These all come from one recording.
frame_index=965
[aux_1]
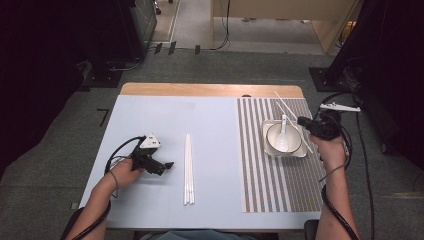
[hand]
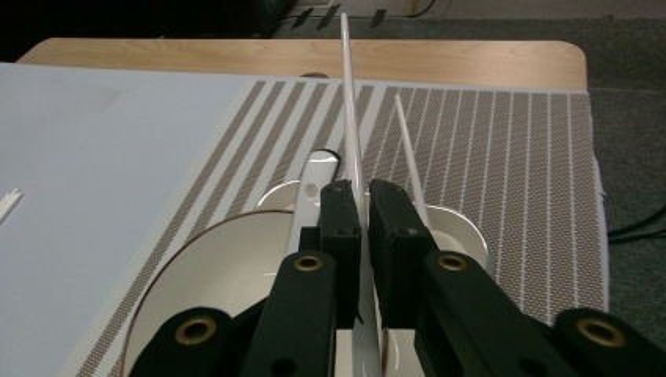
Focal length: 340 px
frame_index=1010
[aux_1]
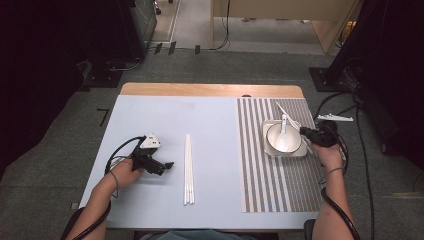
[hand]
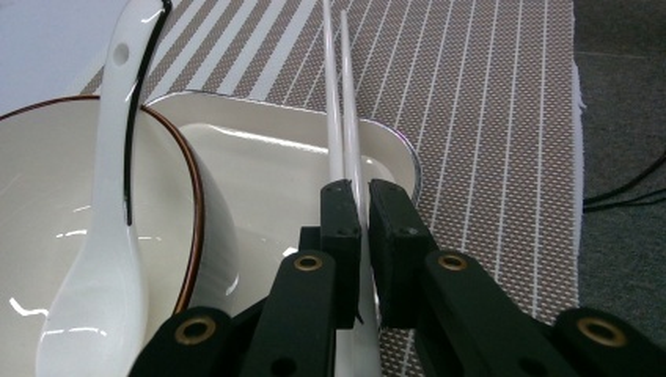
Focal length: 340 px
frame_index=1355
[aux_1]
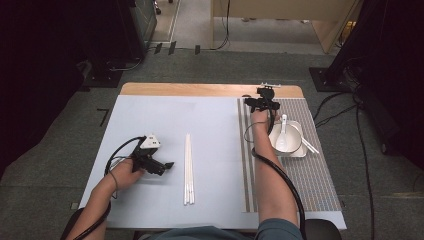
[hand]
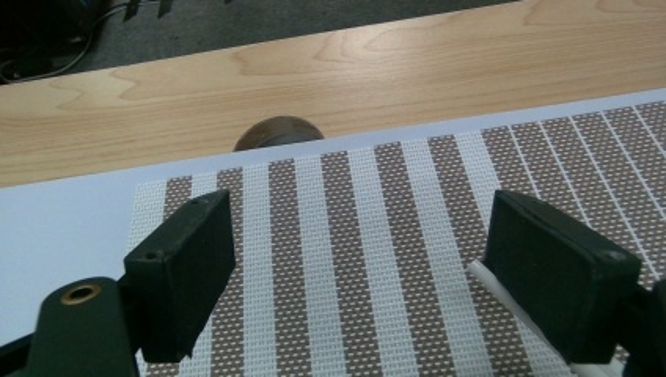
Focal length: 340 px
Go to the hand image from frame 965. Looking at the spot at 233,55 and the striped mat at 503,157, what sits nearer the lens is the striped mat at 503,157.
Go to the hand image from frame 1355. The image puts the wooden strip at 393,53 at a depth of 7.7 inches.
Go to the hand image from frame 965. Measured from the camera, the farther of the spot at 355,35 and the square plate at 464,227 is the spot at 355,35.
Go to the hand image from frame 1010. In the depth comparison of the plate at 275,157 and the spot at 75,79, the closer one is the plate at 275,157.
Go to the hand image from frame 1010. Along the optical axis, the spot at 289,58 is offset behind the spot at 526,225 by 2.9 inches.
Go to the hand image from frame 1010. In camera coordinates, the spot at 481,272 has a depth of 2.7 inches.
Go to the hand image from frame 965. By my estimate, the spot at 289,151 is 11.2 inches from the camera.
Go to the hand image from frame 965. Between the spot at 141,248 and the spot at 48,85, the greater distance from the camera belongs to the spot at 48,85.
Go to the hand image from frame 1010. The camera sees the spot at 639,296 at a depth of 27.3 inches.
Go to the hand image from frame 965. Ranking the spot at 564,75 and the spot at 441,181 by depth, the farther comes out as the spot at 564,75.
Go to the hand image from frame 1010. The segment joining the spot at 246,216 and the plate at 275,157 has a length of 1.3 inches.
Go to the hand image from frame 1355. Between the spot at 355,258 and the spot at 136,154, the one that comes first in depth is the spot at 355,258.
